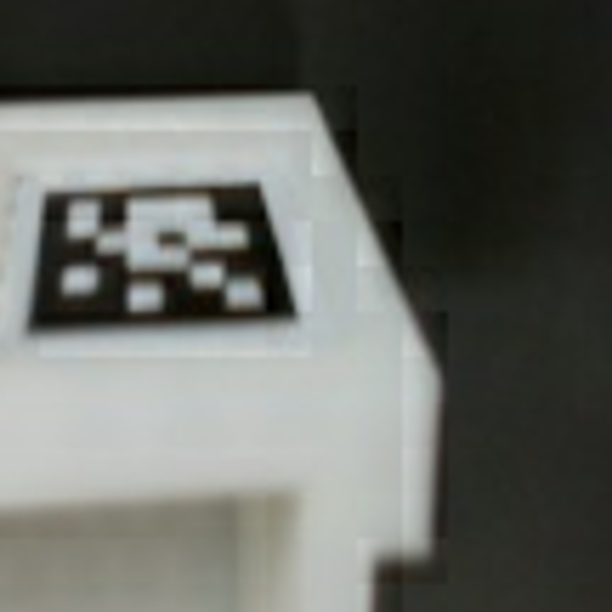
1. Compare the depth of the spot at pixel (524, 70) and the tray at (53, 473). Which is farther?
spot at pixel (524, 70)
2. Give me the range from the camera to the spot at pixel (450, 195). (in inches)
4.1
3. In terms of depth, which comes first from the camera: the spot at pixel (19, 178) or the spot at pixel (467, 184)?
spot at pixel (19, 178)
